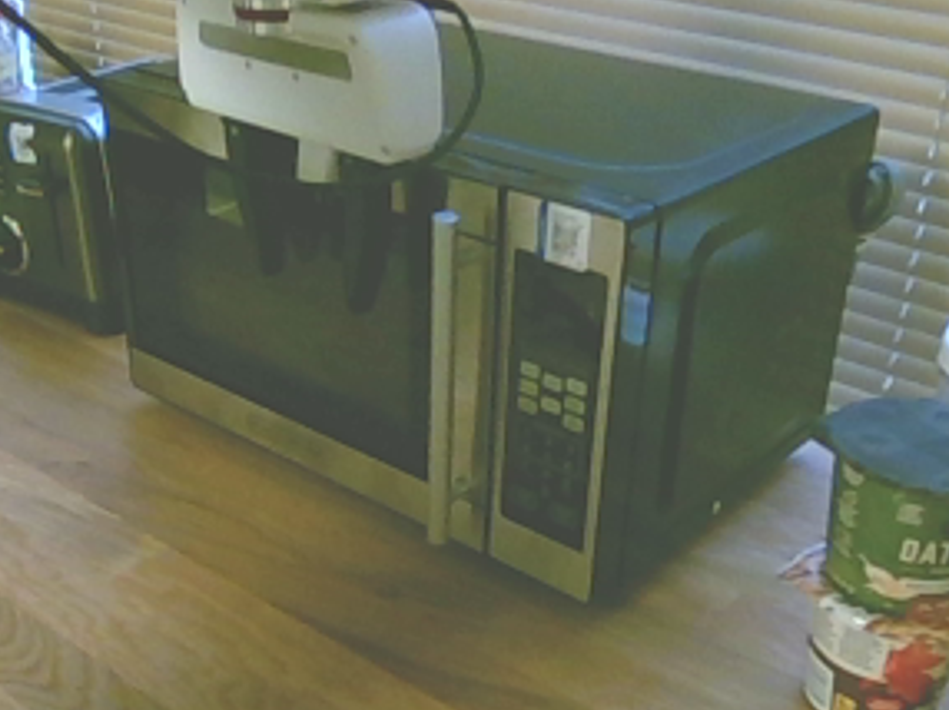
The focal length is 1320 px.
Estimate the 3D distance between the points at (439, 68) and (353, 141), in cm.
5.8
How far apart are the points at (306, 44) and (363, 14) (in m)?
0.061
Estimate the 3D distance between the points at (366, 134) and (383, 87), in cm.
3.2
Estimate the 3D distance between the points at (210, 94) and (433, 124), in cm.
17.1
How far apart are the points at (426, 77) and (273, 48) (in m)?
0.103
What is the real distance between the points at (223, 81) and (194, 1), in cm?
4.7
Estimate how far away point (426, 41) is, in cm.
64.6
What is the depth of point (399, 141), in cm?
65.2
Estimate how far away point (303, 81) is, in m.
0.691
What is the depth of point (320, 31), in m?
0.662
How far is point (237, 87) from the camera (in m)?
0.743
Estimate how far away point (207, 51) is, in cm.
75.4
